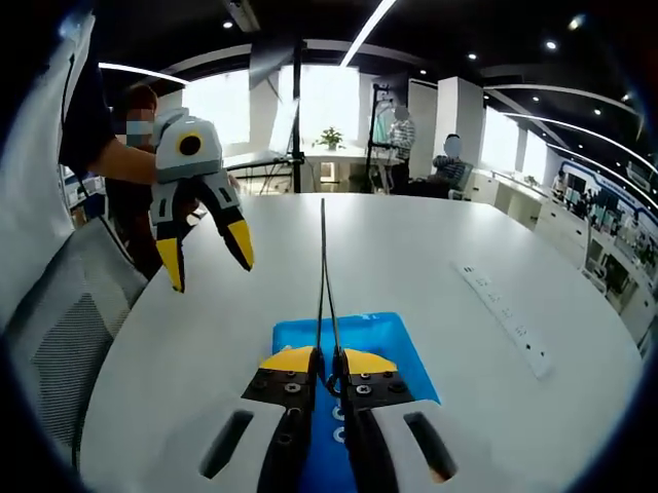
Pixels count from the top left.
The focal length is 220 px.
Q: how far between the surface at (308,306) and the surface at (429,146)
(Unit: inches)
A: 177.4 inches
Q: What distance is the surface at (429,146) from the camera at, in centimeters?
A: 367.4 centimeters
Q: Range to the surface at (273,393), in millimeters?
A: 64 millimeters
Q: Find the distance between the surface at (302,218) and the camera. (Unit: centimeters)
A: 54.5 centimeters
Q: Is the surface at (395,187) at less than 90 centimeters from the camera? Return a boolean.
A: false
